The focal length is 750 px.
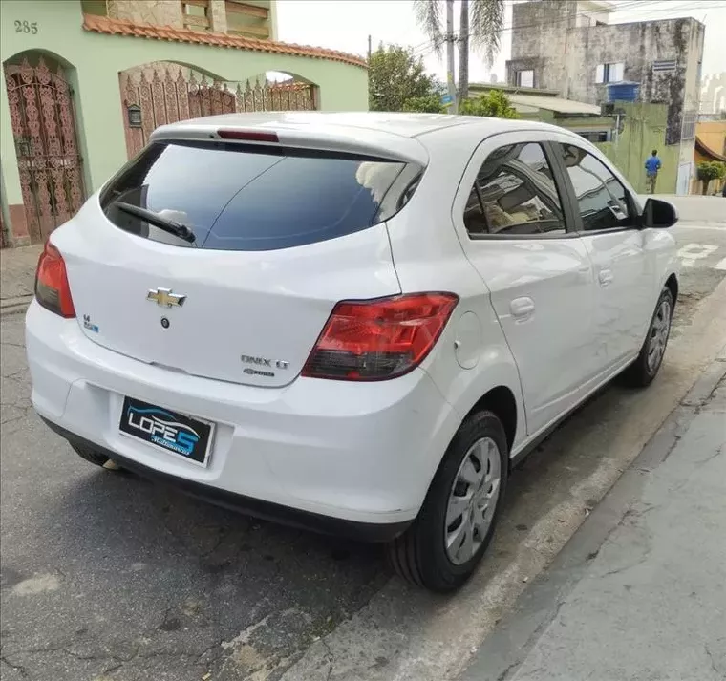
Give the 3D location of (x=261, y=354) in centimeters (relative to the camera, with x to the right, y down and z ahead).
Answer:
(-31, 4, 231)

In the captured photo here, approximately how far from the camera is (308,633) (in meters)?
2.54

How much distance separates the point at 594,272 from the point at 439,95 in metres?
28.2

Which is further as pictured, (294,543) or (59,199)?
(59,199)

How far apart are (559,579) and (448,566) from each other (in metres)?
0.47

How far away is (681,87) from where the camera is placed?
35.2 meters

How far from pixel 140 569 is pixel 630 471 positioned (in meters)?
2.32

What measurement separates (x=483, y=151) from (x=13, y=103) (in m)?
8.93

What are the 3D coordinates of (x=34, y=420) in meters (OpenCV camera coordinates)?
(-1.91, 0.47, 4.36)

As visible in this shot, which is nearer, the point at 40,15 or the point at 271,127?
the point at 271,127

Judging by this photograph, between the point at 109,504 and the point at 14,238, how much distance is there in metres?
7.80

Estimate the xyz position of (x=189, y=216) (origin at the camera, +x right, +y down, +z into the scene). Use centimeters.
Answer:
(-60, -43, 258)

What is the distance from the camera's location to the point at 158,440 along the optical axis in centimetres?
254

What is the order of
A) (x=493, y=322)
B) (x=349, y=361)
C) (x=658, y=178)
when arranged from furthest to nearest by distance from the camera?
(x=658, y=178), (x=493, y=322), (x=349, y=361)

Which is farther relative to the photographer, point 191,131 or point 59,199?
point 59,199

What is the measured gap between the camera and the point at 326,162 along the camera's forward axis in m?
2.56

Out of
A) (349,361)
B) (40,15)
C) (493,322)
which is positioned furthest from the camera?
(40,15)

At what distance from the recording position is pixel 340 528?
2.32m

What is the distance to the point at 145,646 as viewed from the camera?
2.48m

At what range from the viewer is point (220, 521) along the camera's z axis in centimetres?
322

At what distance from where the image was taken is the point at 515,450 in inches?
119

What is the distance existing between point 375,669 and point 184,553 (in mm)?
993

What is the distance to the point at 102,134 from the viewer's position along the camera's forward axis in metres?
10.8
